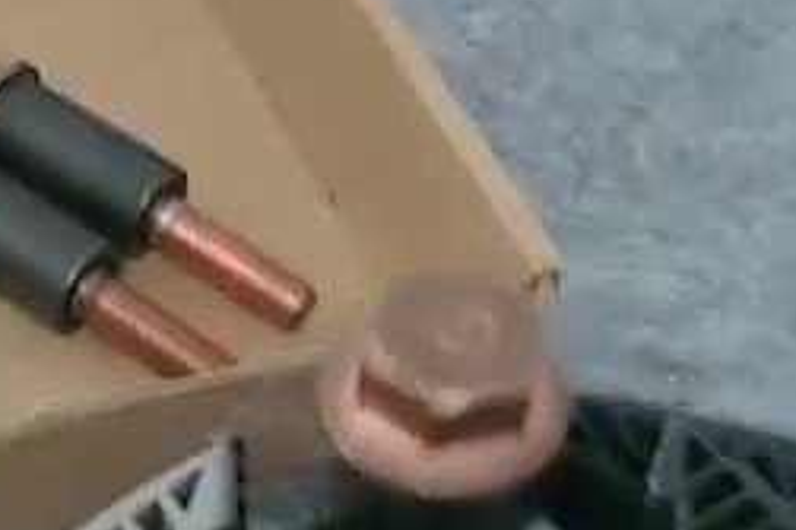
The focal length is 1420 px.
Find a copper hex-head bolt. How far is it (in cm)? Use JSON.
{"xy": [30, 128], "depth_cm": 30.4}
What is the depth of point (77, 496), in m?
0.248
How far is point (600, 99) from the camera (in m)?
0.395
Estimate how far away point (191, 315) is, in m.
0.303
